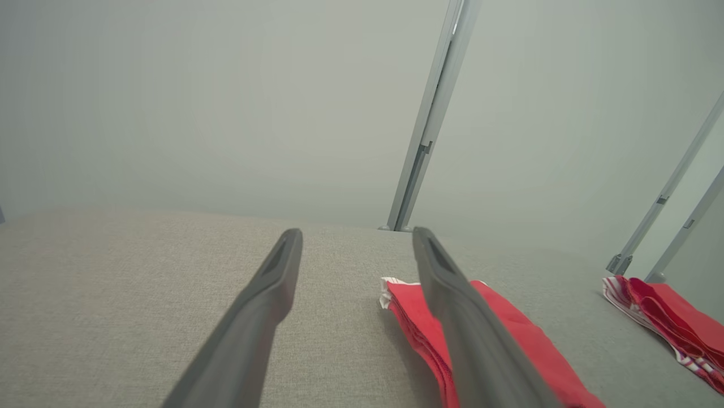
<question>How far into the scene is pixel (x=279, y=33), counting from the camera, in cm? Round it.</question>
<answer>Roughly 57 cm from the viewpoint.</answer>
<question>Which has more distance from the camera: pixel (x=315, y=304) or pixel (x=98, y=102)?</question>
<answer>It would be pixel (x=98, y=102).</answer>
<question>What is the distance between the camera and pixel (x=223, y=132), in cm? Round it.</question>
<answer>Maybe 62 cm.</answer>
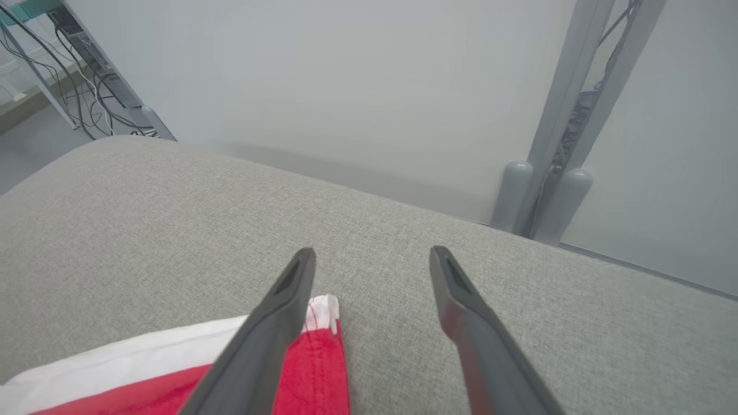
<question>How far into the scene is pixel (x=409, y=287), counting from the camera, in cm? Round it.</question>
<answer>Roughly 19 cm from the viewpoint.</answer>
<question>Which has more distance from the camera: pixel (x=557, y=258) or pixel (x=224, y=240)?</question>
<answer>It would be pixel (x=224, y=240).</answer>
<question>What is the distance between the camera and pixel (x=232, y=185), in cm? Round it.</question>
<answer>Maybe 32 cm.</answer>
